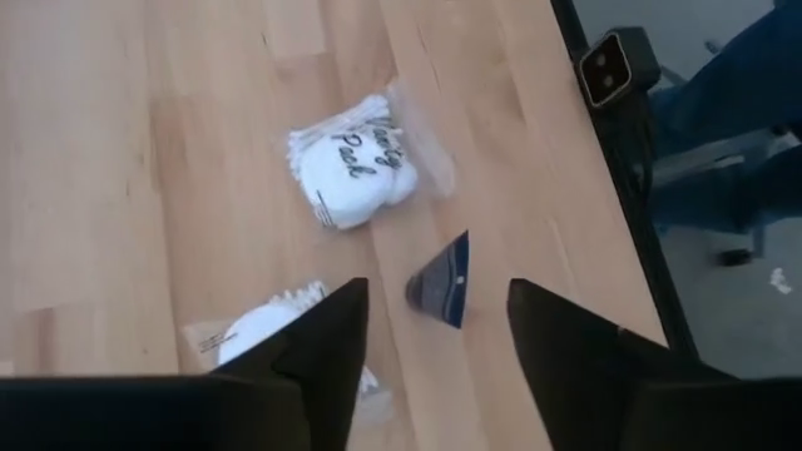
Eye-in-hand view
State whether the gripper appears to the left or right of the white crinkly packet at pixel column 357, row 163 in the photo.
right

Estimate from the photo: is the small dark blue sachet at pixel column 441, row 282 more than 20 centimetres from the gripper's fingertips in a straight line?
nope

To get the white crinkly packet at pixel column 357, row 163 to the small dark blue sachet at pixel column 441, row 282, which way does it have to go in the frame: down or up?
down

